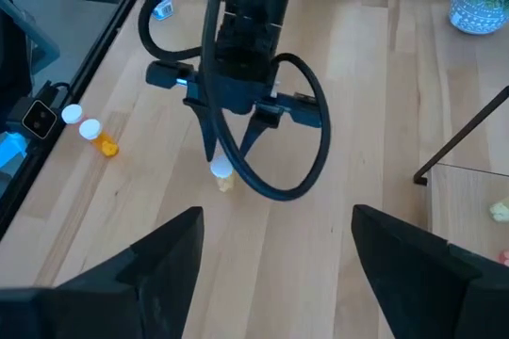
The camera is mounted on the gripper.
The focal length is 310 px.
### If the end effector travels 310 millimeters straight along where it's pointed, does it stop short of the yellow bottle near (223, 174)?
nope

### Relative to the gripper, is the yellow bottle near (223, 174) on the left?
yep

